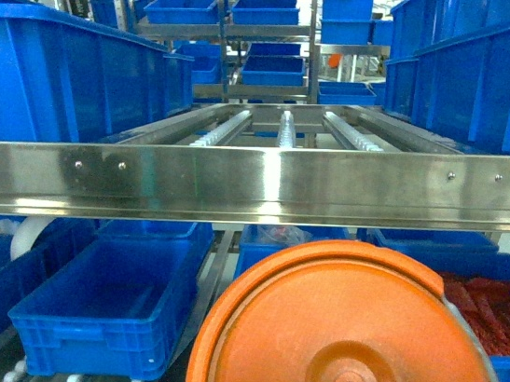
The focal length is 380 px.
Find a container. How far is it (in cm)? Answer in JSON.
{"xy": [101, 337], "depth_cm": 76.3}
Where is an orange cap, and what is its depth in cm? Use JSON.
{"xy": [333, 345], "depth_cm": 7.2}
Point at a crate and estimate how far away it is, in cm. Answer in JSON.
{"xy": [497, 107], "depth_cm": 49.5}
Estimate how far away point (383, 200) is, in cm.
47.4
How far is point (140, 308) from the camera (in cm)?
109.7
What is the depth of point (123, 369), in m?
0.821
